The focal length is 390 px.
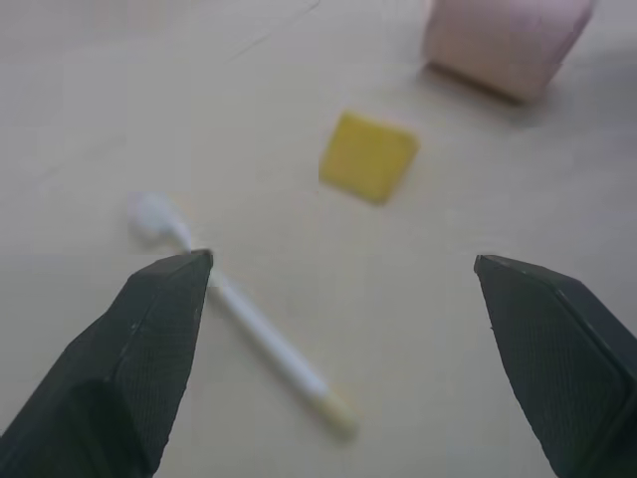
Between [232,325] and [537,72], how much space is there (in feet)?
0.896

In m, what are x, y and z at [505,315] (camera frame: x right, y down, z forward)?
(0.041, 0.017, 0.087)

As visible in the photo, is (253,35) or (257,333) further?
(253,35)

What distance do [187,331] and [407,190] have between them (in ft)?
0.620

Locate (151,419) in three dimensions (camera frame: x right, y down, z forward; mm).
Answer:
(-28, 30, 66)

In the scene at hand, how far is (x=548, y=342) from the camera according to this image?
0.232 feet

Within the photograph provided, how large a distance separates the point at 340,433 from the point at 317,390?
2.0 centimetres

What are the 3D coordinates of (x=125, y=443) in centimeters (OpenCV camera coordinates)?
(-3.0, 3.2, 6.1)

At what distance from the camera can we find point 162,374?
0.070m

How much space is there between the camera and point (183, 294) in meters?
0.082

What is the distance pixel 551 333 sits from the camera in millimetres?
71

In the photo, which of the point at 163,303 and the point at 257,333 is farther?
the point at 257,333

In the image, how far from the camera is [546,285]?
0.075 meters

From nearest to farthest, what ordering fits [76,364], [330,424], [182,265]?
[76,364] < [182,265] < [330,424]

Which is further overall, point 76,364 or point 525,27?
point 525,27

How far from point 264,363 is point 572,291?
0.132 meters

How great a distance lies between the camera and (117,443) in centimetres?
6.0

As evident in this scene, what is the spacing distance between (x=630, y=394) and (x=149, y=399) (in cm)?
7.4

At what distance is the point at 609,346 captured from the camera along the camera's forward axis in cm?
6.1

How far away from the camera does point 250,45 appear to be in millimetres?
365

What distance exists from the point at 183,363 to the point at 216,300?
118 millimetres

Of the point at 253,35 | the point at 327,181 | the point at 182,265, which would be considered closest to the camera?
the point at 182,265

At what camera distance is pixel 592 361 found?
0.062 m
